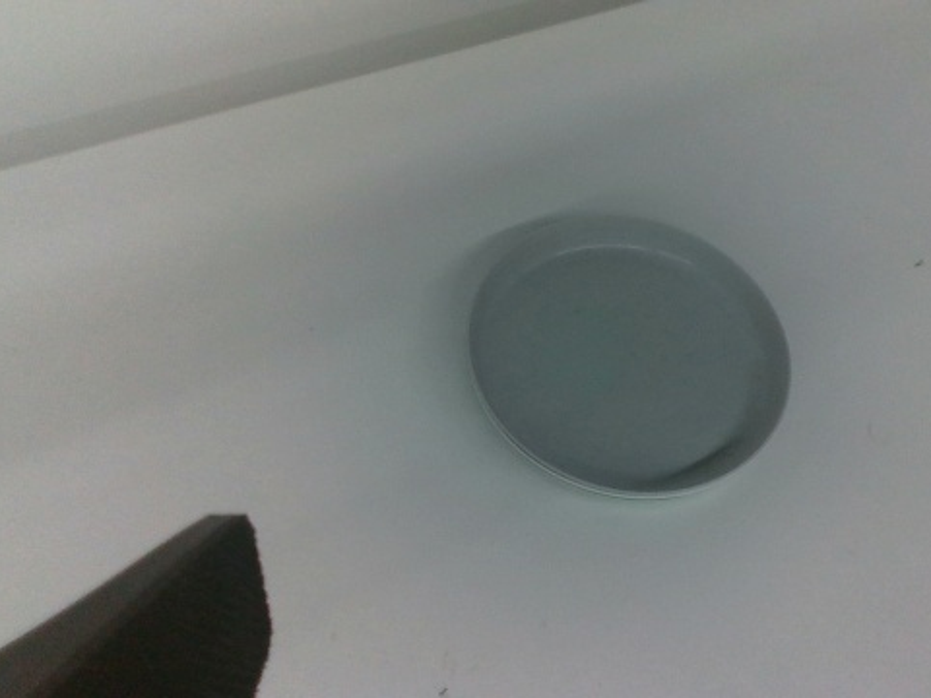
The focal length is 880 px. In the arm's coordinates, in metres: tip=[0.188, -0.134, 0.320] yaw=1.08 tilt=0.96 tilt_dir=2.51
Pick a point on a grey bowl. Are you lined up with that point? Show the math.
Grey bowl: pixel (631, 346)
Where the gripper would land, going straight down: below the picture
Error right in the picture ~ 0.092 m
Error up in the picture ~ 0.246 m
Picture right, in the arm's axes = (cos(yaw), sin(yaw)) = (cos(1.08), sin(1.08)) = (0.471, 0.882)
Picture up, in the arm's axes = (-sin(yaw), cos(yaw)) = (-0.882, 0.471)
Move = error right * picture right + error up * picture up = 0.092 * (0.471, 0.882) + 0.246 * (-0.882, 0.471) = (-0.174, 0.197) m
Goal = tip + move = (0.188, -0.134) + (-0.174, 0.197) = (0.014, 0.063) m
Length of the move = sqrt((-0.174)**2 + 0.197**2) = 0.263 m
Lined up (within 0.02 m)? 0.263 >= 0.02, so no
